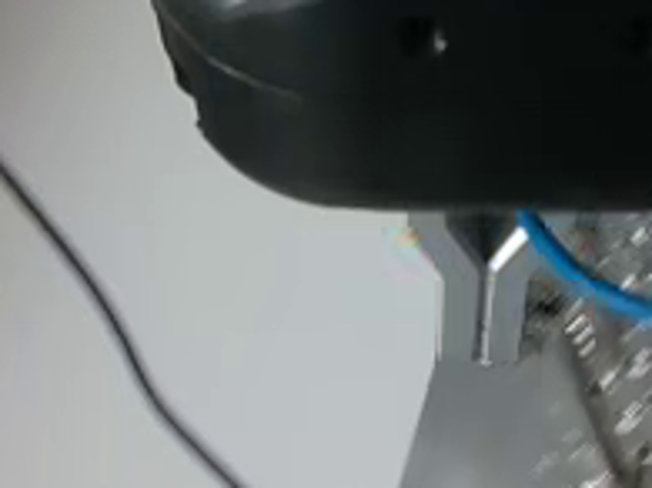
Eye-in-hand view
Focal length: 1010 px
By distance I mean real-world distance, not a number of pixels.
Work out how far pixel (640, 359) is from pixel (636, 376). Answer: They're about 0.6 cm apart.
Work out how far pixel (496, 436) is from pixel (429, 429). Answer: They're about 2.5 cm apart.
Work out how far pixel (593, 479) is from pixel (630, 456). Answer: They're about 1.4 cm apart.
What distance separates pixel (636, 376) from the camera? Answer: Estimated at 34.0 cm.
